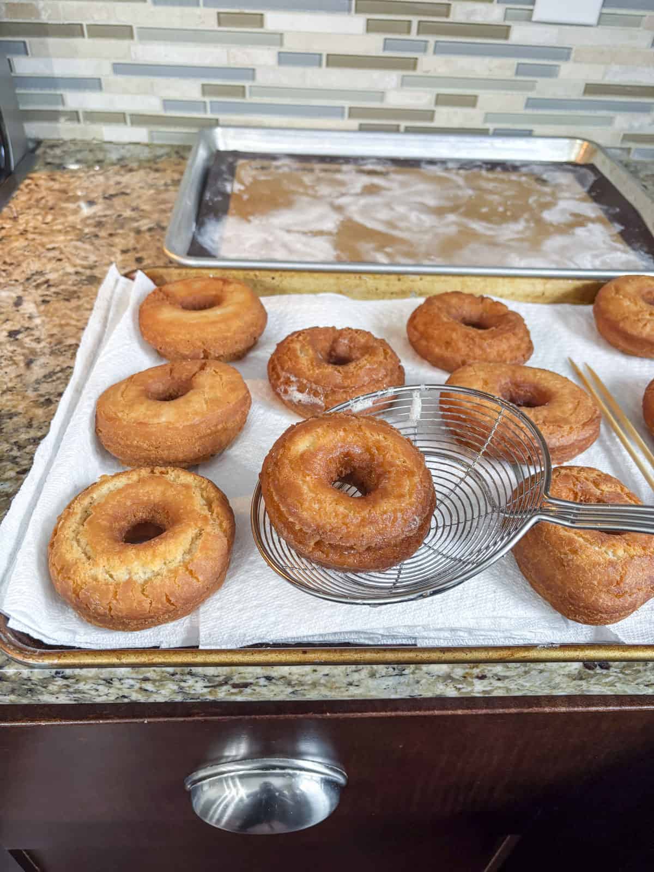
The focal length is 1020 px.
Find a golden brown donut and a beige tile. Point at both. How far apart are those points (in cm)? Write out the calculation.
Golden brown donut: pixel (142, 547), depth ≈ 51.8 cm
Beige tile: pixel (288, 122), depth ≈ 97.9 cm
Offset in the image plane ≈ 36.3 cm
Depth offset = 97.9 − 51.8 = 46.1 cm
Total distance = √(offset in the image plane² + depth offset²) = √(36.3² + 46.1²) = 58.7 cm
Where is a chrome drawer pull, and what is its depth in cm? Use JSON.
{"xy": [266, 794], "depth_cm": 54.6}
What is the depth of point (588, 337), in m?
0.734
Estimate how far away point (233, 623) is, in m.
0.512
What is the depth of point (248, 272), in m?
0.741
